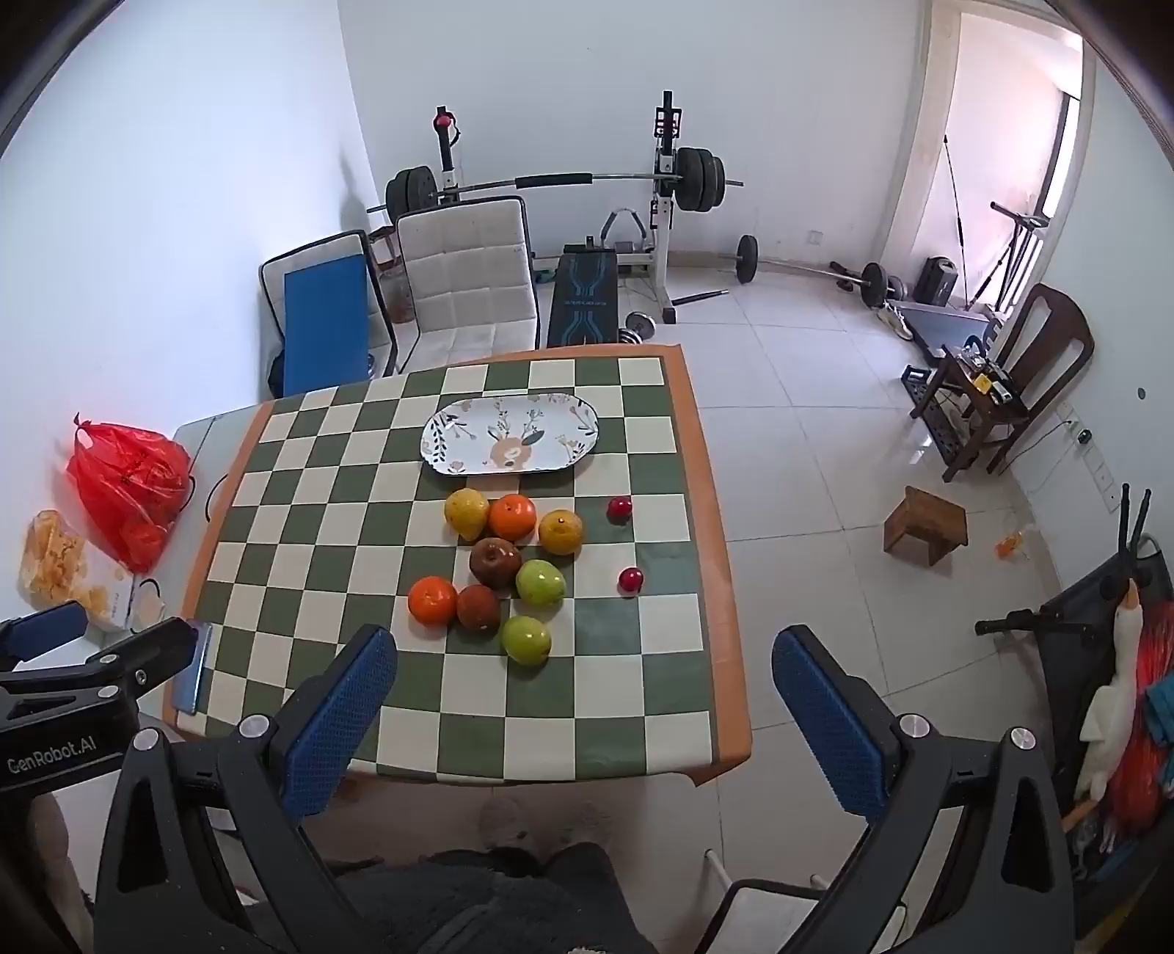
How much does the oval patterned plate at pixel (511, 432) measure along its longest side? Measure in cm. About 27.7 centimetres
